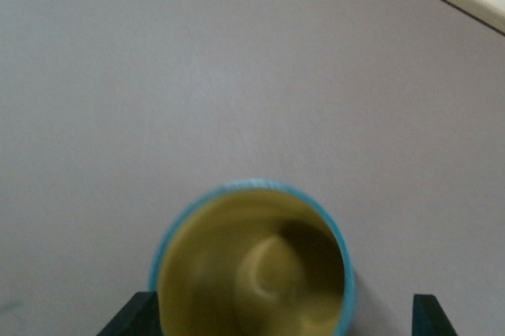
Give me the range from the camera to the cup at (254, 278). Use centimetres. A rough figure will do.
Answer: ~26 centimeters
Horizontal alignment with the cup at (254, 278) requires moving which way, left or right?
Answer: Left
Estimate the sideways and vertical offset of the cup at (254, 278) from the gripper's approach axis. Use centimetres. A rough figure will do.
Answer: 3 centimeters to the left, then 2 centimeters down
